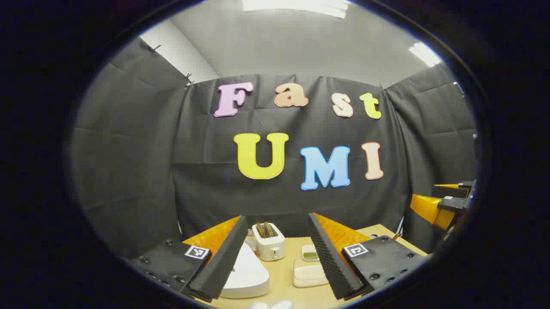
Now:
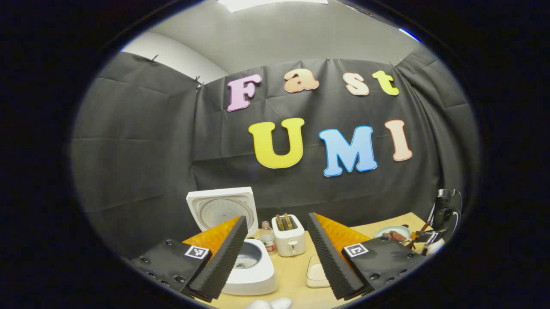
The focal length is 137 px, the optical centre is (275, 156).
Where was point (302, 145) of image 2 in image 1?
[283, 159]
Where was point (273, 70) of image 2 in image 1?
[266, 80]
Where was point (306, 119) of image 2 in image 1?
[290, 135]
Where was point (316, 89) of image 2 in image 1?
[304, 107]
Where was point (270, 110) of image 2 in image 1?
[257, 122]
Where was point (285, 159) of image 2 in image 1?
[267, 171]
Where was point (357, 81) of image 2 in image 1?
[344, 102]
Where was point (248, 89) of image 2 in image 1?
[238, 96]
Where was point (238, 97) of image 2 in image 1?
[227, 103]
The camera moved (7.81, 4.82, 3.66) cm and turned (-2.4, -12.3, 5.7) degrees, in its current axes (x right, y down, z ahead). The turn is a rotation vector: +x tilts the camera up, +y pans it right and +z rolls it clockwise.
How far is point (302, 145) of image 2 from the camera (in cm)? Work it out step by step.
In image 1: (283, 159)
Lens distortion: small
With the camera's turn undone = (283, 159) rotated by (2.4, 12.3, -5.7) degrees = (313, 151)
Disparity in x = 313 - 302 = 11 px
Pixels from centre = 313 - 275 = 38 px
Depth = (focal length * move right - pixels from centre * move ahead) / disparity = (137 * 7.81 - 38 * 3.66) / 11 = (1069.97 - 139.08) / 11 = 930.89 / 11 = 84.6 cm
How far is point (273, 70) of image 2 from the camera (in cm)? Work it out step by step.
In image 1: (266, 80)
Lens distortion: too large to triangulate
Estimated depth ~ 92.3 cm
